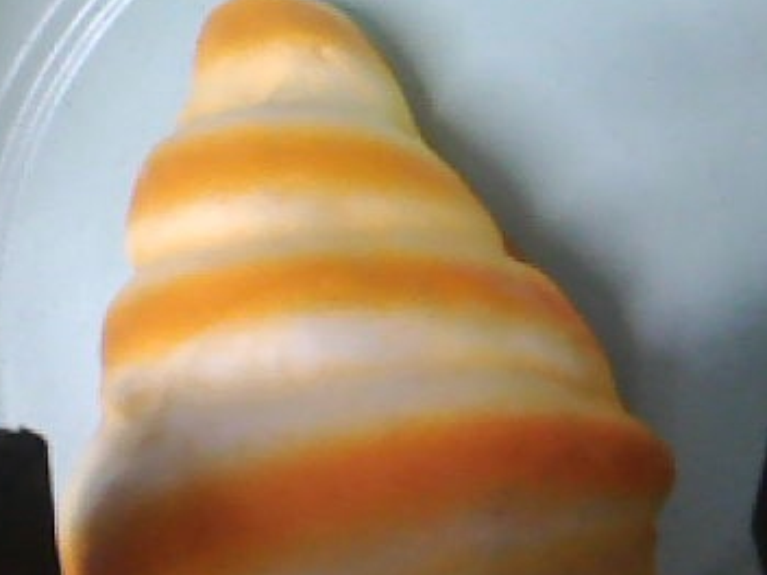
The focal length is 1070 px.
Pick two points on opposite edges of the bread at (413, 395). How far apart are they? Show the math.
Physical size ≈ 6.9 cm
Edge pixels: (103, 359), (642, 423)
Apparent size = √((642 − 103)² + (423 − 359)²) = 543 px
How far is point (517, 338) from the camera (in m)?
0.126
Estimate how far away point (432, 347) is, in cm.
12.2
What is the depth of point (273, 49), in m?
0.163
